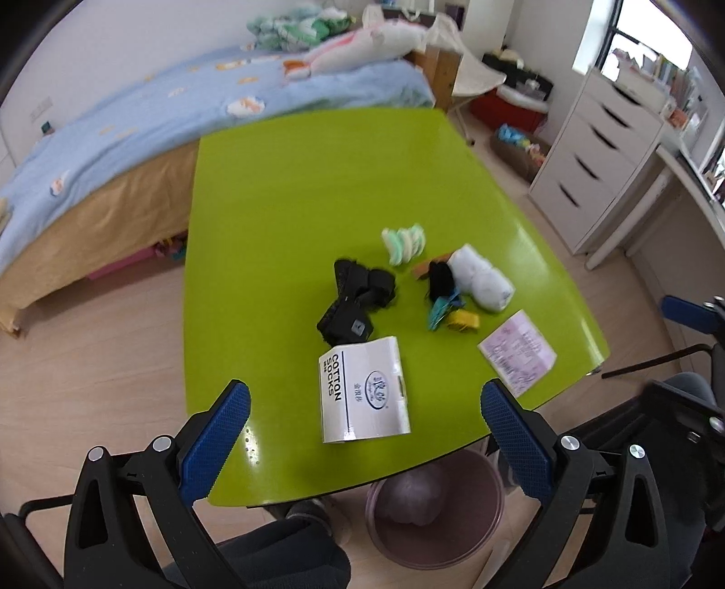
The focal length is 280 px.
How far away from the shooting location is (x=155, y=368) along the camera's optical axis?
1.855 feet

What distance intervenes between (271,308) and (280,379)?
0.222 feet

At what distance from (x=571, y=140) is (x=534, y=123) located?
29.75 inches

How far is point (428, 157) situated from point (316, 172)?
0.180 metres

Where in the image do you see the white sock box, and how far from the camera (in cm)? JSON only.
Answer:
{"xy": [365, 395], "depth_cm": 17.1}

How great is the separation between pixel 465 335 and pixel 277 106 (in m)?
0.530

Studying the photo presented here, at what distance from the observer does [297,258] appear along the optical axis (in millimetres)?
274

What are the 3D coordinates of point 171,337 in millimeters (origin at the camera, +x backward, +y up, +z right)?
(-610, -82, -518)

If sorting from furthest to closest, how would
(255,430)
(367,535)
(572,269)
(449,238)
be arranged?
1. (572,269)
2. (367,535)
3. (449,238)
4. (255,430)

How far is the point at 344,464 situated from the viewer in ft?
0.614

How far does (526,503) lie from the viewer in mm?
469

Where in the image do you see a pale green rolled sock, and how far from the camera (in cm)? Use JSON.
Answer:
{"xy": [403, 238], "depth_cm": 25.4}

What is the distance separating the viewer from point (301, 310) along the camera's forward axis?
24.8 centimetres

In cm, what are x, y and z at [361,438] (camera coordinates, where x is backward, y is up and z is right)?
(-15.9, -8.2, -0.3)

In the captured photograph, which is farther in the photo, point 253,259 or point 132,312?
point 132,312

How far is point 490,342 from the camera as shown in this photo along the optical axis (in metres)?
0.238

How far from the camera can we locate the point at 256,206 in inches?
12.14

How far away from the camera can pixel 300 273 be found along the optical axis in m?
0.266

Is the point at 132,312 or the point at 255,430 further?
the point at 132,312
